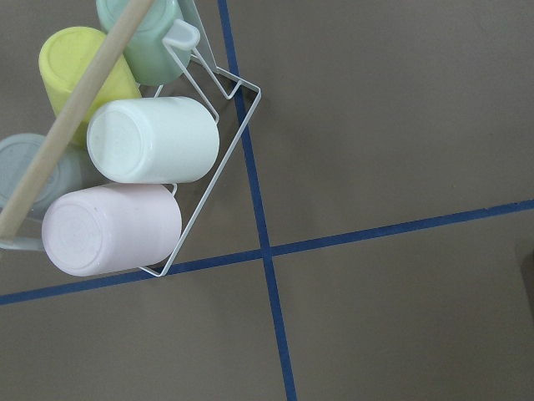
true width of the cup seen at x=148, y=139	6 cm
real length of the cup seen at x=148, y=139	10 cm
